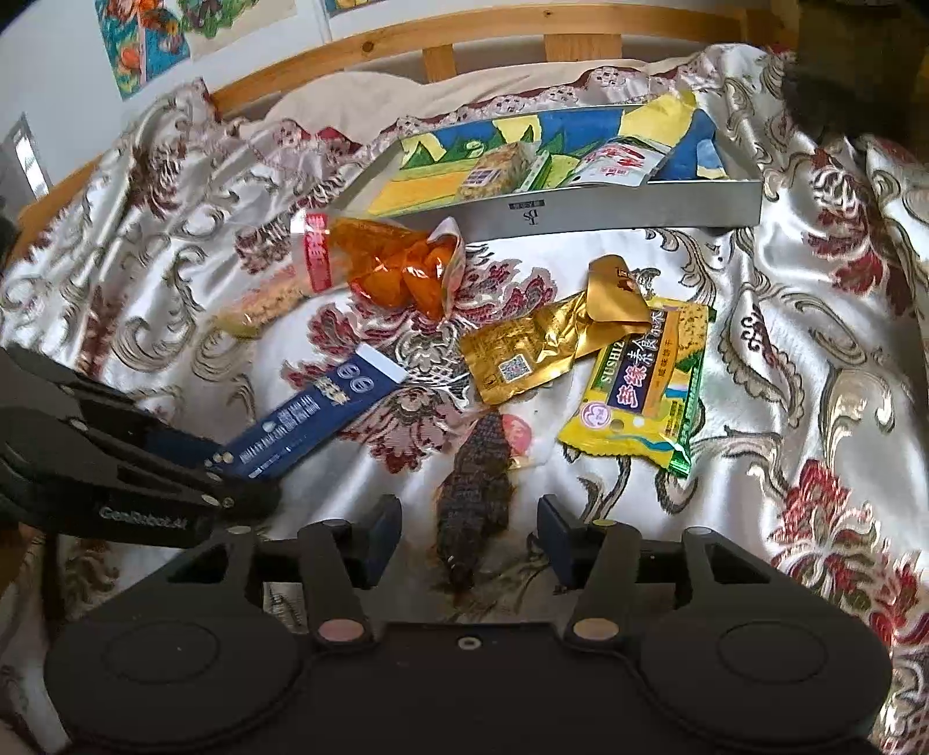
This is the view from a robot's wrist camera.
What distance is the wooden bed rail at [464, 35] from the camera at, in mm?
Around 487mm.
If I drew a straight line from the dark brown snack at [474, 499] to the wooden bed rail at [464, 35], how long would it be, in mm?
The distance is about 676mm.
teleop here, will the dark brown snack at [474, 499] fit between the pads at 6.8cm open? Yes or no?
yes
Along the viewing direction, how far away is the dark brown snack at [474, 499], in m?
Approximately 0.168m.
